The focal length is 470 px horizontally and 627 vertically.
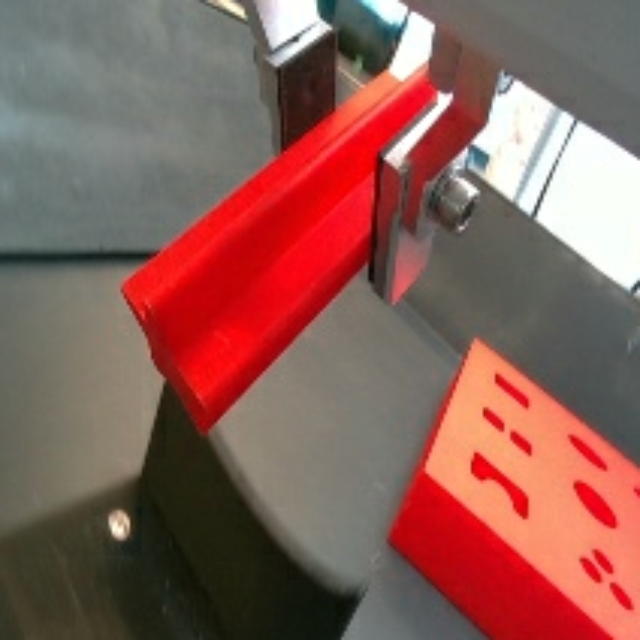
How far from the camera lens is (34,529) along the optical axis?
0.205 meters

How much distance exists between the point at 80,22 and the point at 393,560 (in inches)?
15.40

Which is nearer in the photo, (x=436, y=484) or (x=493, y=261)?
(x=436, y=484)

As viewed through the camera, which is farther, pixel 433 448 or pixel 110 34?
pixel 110 34

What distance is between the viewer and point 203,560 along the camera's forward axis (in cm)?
21.8

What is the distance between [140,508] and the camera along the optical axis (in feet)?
0.770

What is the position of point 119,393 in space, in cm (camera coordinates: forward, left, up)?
(28.8, 12.2, -3.4)

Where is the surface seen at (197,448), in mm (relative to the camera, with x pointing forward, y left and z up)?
(217, 56, -44)

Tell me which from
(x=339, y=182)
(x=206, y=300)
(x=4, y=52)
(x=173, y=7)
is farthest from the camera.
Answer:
(x=173, y=7)

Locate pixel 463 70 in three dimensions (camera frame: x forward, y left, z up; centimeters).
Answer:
(10.4, -3.2, 4.2)

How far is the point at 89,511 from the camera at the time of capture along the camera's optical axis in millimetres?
222

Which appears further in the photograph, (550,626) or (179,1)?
(179,1)

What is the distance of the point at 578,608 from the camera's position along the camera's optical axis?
262 millimetres

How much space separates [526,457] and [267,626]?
241 mm

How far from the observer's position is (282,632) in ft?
0.626

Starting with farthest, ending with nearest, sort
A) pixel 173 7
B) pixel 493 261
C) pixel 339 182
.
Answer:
pixel 493 261
pixel 173 7
pixel 339 182

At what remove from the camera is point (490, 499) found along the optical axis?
0.296 metres

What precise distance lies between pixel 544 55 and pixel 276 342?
71mm

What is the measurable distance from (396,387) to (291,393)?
0.126 meters

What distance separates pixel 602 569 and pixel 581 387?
0.787 feet

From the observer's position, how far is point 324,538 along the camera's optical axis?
28.5cm

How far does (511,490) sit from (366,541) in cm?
10.6

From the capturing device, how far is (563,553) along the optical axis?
0.290m
